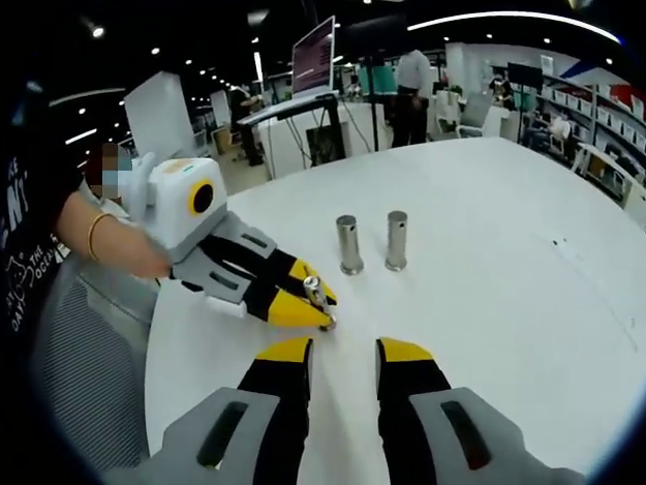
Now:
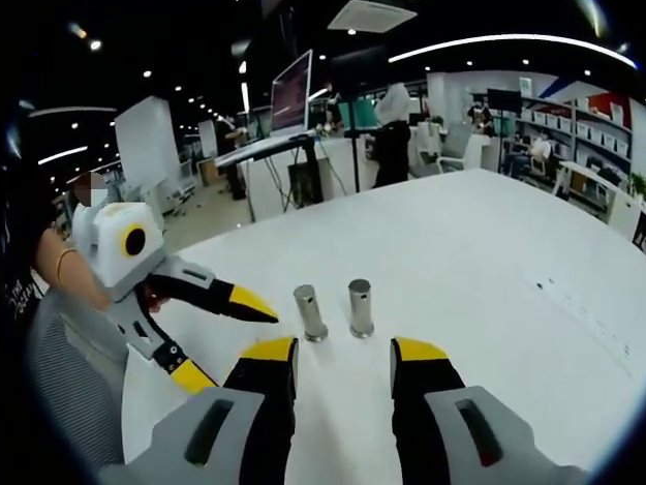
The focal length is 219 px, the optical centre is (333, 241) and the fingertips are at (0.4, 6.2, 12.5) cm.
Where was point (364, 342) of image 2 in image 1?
[397, 276]
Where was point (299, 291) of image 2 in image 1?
[341, 219]
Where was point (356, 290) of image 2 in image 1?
[394, 219]
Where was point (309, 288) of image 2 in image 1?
[351, 217]
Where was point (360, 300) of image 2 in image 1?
[398, 230]
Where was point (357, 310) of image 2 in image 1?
[393, 242]
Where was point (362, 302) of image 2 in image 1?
[399, 232]
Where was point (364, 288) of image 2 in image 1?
[401, 217]
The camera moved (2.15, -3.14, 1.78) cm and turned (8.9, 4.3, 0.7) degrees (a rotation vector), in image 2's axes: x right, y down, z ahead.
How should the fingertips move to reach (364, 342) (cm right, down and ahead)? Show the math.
Same point in image 1: (397, 276)
Lens distortion: too large to triangulate
Depth ≈ 20.5 cm
Right of the camera ≈ 3.2 cm
Down from the camera ≈ 10.3 cm
From the fingertips = (right, down, depth) - fingertips = (3.2, 10.3, 20.5) - (0.4, 6.2, 12.5) = (2.8, 4.1, 8.0) cm
Between the fingers? no
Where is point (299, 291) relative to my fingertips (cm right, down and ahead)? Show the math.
Same point in image 1: (341, 219)
Lens distortion: small
With the camera's turn undone = (341, 219) rotated by (-8.9, -4.3, -0.7) degrees = (324, 253)
Disparity in y = 253 - 291 = -38 px
Pixels from centre = 253 - 241 = 12 px
Depth = (focal length * move down - pixels from centre * move ahead) / disparity = (219 * (-3.14) - 12 * 1.78) / (-38) = (-687.66 - 21.36) / (-38) = -709.02 / (-38) = 18.7 cm
Right of the camera = (x - centre x) * depth / focal length = (299 - 333) * 18.7 / 219 = -2.9 cm
Down from the camera = (y - centre y) * depth / focal length = (291 - 241) * 18.7 / 219 = 4.3 cm
From the fingertips = (right, down, depth) - fingertips = (-2.9, 4.3, 18.7) - (0.4, 6.2, 12.5) = (-3.3, -1.9, 6.2) cm
Between the fingers? no
